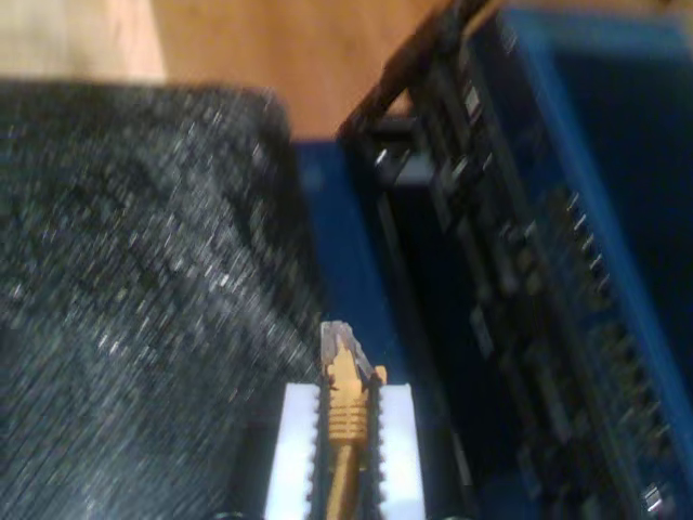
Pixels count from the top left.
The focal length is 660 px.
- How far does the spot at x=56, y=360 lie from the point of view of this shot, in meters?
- In this image, the depth of the spot at x=56, y=360 is roughly 0.464 meters.
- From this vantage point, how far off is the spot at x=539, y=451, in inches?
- Along the camera's viewing axis, the spot at x=539, y=451 is 19.0 inches out.
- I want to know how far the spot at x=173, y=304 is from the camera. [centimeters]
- Relative to the camera, the spot at x=173, y=304 sits at a depth of 51.3 centimeters.
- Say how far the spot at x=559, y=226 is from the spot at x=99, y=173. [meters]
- The real-world distance between the spot at x=559, y=226 and the spot at x=99, y=173 is approximately 0.345 meters.
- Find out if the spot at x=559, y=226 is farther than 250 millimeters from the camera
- Yes.
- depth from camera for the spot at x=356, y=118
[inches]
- The camera is separated from the spot at x=356, y=118 by 26.0 inches.
